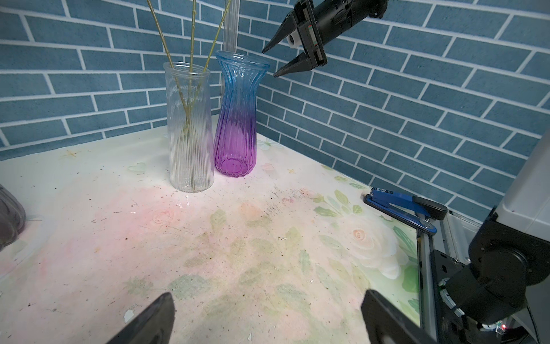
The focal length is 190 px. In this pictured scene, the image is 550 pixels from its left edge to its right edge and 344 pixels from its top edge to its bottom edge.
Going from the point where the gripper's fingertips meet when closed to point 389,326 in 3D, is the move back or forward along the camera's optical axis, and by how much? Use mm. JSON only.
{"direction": "back", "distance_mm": 23}

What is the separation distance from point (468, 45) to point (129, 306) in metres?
0.721

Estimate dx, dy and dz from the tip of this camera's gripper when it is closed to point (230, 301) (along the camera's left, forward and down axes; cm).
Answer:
(4.9, 15.2, 9.0)

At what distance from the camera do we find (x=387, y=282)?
31.7 centimetres

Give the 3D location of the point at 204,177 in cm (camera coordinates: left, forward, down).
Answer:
(13.0, 39.3, -1.2)

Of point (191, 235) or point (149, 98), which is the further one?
point (149, 98)

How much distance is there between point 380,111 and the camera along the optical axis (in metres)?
0.527

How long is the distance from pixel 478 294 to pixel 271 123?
0.651 m

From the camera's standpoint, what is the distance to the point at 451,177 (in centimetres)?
50.3

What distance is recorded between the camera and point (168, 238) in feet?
0.971

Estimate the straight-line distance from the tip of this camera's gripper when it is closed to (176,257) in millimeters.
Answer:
229

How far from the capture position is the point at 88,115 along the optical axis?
45.1 cm

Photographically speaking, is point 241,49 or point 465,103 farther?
point 241,49

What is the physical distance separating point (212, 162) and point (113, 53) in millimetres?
339

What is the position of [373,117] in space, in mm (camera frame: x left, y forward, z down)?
(-296, 542, -174)

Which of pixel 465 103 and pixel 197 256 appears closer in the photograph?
pixel 197 256

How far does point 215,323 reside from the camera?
0.226m

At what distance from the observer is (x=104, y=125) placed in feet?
1.588

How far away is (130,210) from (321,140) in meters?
0.555

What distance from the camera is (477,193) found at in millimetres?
487

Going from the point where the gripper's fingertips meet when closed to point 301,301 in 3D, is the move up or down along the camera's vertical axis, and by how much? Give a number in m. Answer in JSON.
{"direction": "down", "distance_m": 0.101}

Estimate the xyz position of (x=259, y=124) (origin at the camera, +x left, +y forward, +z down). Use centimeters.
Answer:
(3.7, 76.0, -21.9)

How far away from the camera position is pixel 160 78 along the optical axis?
55.0 cm

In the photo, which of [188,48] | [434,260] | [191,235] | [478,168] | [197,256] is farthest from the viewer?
[188,48]

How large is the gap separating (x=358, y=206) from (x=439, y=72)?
13.17 inches

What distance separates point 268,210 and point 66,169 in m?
0.392

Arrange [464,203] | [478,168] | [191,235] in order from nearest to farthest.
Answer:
[191,235] < [478,168] < [464,203]
